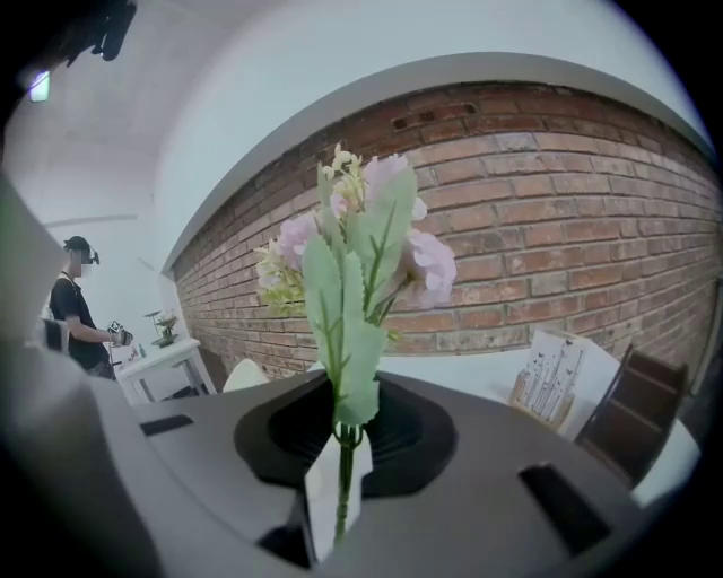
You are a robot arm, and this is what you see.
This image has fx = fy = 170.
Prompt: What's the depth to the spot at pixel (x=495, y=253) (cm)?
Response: Looks like 31.8 centimeters.

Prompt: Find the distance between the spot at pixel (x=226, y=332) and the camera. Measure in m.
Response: Approximately 0.891 meters.

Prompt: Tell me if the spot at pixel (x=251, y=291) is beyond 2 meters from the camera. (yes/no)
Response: No

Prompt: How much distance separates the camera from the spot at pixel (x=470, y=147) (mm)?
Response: Roughly 287 millimeters from the viewpoint.

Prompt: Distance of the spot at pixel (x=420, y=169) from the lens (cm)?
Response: The spot at pixel (x=420, y=169) sits about 34.8 centimeters away.

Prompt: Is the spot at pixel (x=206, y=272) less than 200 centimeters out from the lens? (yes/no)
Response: Yes

